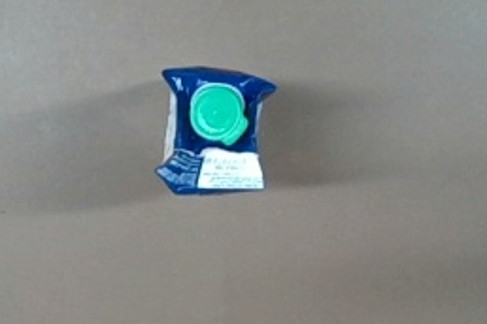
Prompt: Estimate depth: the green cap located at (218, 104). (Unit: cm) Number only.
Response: 41.9

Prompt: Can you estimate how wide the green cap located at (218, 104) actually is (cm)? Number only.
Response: 3.0

